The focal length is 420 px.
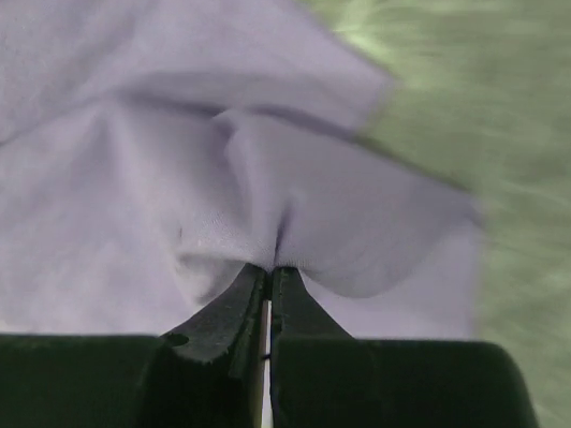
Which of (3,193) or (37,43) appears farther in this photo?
(3,193)

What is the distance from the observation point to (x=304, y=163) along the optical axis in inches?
7.60

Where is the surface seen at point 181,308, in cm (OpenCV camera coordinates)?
(-5.5, 5.0, 22.4)

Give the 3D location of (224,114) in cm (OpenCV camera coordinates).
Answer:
(-2.8, -4.7, 19.7)

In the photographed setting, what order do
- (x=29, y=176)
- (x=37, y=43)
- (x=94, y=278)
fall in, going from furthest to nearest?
(x=94, y=278) > (x=29, y=176) > (x=37, y=43)

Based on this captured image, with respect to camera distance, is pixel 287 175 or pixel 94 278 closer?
pixel 287 175

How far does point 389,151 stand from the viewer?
20.5cm

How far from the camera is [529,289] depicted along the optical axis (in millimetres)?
240

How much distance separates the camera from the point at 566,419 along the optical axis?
291mm

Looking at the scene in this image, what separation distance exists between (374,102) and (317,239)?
69 millimetres

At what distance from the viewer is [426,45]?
18.2 cm

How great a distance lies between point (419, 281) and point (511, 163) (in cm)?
7.6

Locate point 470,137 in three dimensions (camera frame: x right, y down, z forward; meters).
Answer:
(0.089, -0.037, 0.200)

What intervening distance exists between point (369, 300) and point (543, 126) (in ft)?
0.394

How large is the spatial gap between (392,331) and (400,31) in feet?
0.512

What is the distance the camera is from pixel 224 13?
0.585ft

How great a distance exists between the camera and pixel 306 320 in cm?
8.7

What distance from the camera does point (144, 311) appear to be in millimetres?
237

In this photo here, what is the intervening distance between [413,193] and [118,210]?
150 mm

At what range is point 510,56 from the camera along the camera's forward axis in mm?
183

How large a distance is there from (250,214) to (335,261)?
0.157ft

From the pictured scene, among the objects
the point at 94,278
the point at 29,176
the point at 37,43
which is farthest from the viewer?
the point at 94,278
